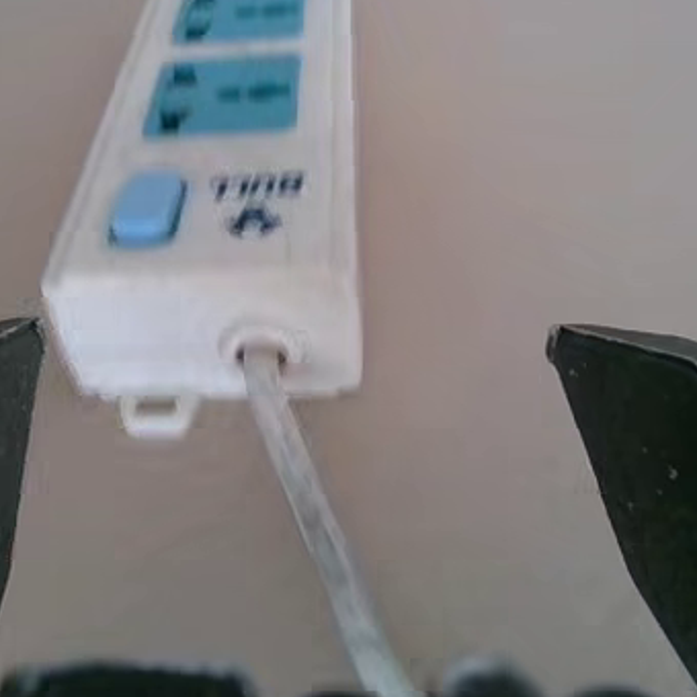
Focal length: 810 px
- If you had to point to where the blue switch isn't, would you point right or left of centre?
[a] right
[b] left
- a
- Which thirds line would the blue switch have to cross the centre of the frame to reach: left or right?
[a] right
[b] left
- a
